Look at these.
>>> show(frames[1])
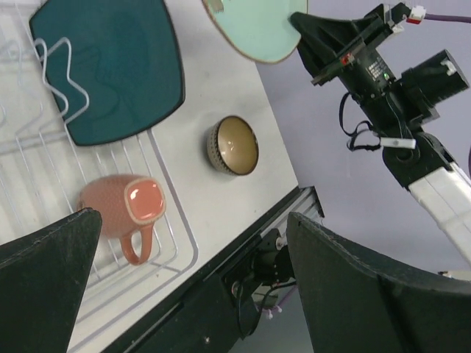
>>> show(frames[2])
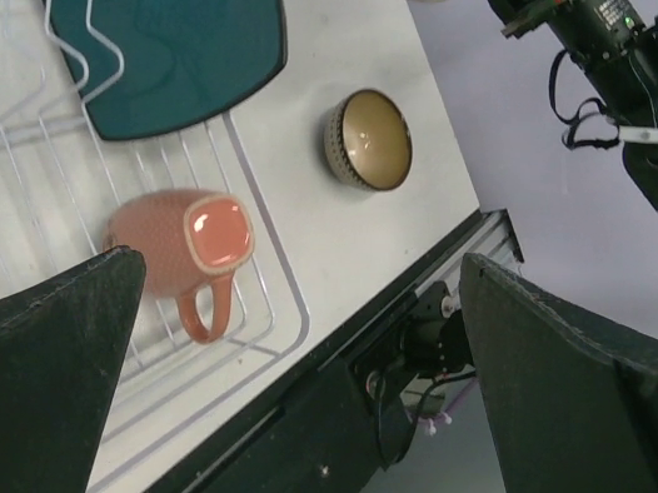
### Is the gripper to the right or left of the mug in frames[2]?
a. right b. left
a.

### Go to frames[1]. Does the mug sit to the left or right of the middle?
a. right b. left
b.

